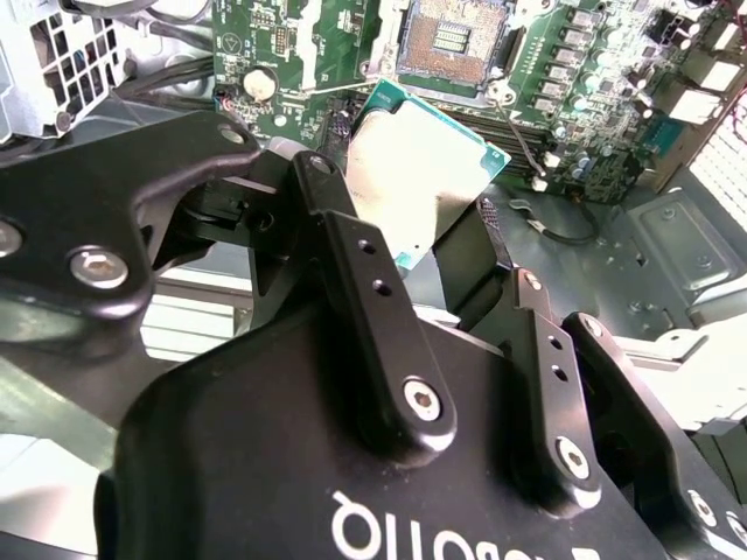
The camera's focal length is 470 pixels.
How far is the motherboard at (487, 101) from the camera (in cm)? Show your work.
Physical size: about 30.7 cm
Opposite edges: (216, 101), (720, 101)
Apparent size = 720 - 216 = 504 px
Distance = focal length * physical size / apparent size = 470 * 30.7 / 504 = 28.6 cm
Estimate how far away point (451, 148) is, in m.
0.144
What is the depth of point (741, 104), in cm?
26.3
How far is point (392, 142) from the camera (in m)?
0.142
